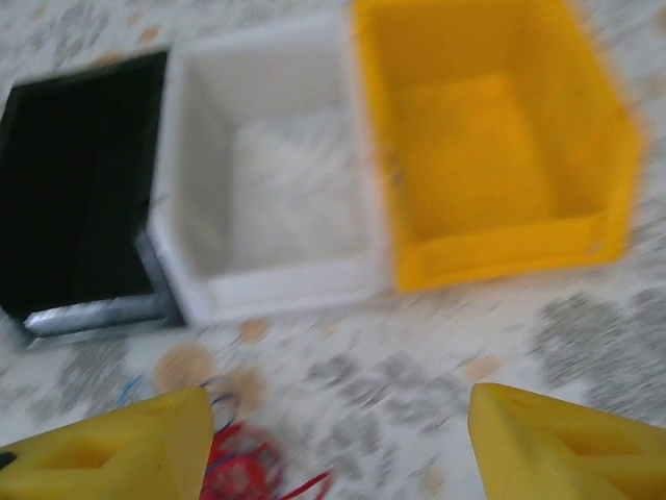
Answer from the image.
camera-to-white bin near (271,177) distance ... 30 cm
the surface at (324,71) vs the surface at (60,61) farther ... the surface at (60,61)
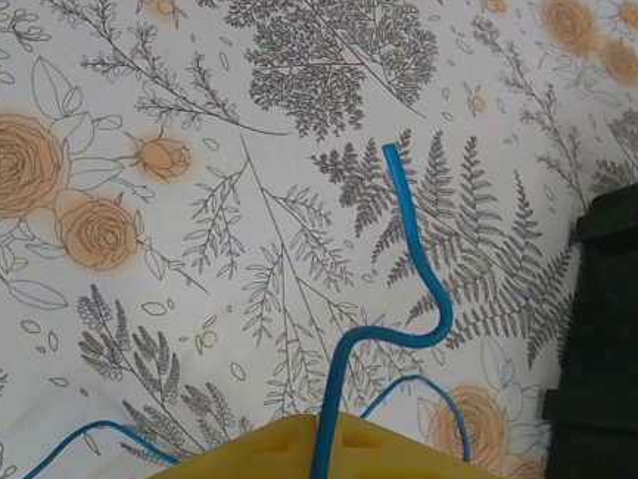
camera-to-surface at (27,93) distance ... 21 cm
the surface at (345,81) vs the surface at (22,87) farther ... the surface at (345,81)
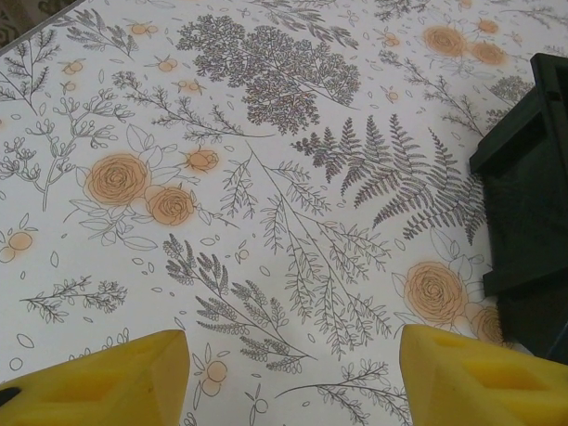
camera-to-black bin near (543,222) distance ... 20 cm
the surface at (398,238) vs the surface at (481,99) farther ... the surface at (481,99)
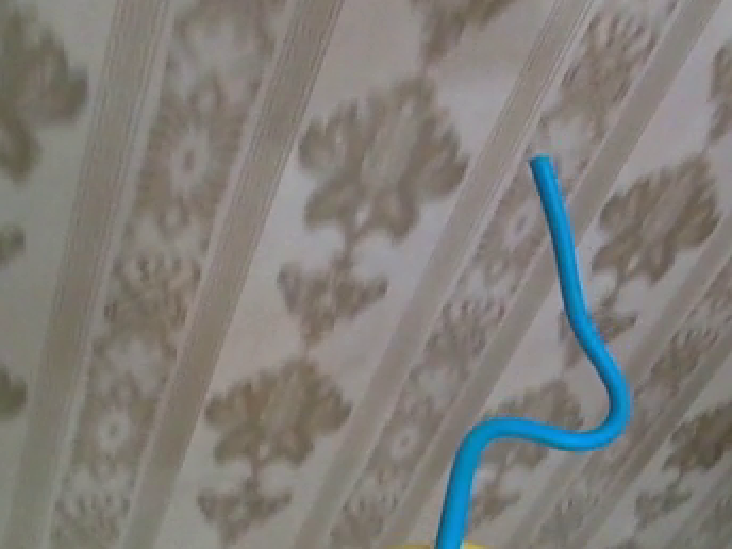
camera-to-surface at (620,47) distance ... 31 cm
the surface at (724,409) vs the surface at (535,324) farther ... the surface at (724,409)
